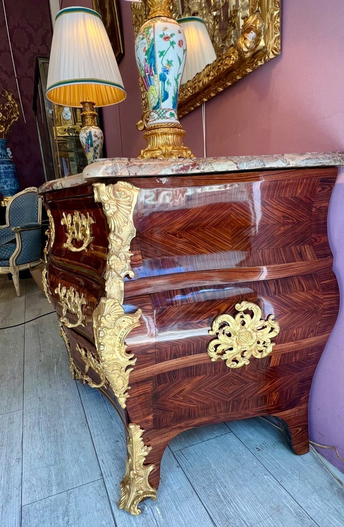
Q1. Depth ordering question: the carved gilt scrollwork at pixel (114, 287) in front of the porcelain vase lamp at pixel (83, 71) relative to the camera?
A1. Yep

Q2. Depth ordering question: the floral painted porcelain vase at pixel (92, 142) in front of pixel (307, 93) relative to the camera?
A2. Nope

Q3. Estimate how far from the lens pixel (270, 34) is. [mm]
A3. Depth: 1122 millimetres.

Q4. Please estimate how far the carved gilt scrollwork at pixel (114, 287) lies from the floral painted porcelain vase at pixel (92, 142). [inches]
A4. I get 42.5 inches.

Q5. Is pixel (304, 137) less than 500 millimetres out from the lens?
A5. Nope

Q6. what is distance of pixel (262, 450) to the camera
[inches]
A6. Depth: 48.5 inches.

